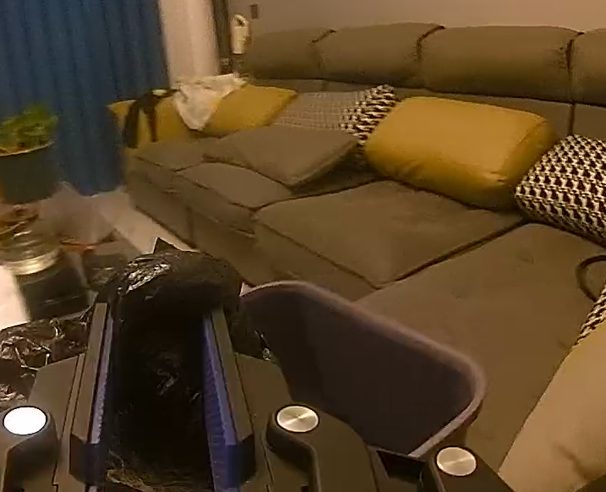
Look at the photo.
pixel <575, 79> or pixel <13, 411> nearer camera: pixel <13, 411>
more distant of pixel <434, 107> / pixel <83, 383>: pixel <434, 107>
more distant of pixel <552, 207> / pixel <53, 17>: pixel <53, 17>
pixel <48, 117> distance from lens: 1.36m
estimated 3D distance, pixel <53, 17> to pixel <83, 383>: 3.37m
